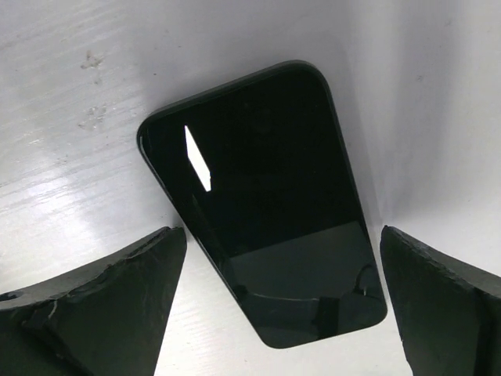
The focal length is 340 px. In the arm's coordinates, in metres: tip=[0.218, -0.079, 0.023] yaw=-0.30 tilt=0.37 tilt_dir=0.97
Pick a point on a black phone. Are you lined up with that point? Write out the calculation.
Black phone: at (268, 204)
Where the gripper would land: (279, 233)
Gap right in the picture ≈ -0.005 m
Gap up in the picture ≈ 0.016 m
Picture right, in the arm's axes = (cos(yaw), sin(yaw)) = (cos(-0.30), sin(-0.30)) = (0.955, -0.296)
Picture up, in the arm's axes = (-sin(yaw), cos(yaw)) = (0.296, 0.955)
Move = gap right × picture right + gap up × picture up = -0.005 × (0.955, -0.296) + 0.016 × (0.296, 0.955) = (0.000, 0.017) m
Target = tip + move = (0.218, -0.079) + (0.000, 0.017) = (0.218, -0.062) m
Length of the move = √(0.000² + 0.017²) = 0.017 m
Lined up (within 0.02 m)? 0.017 < 0.02, so yes
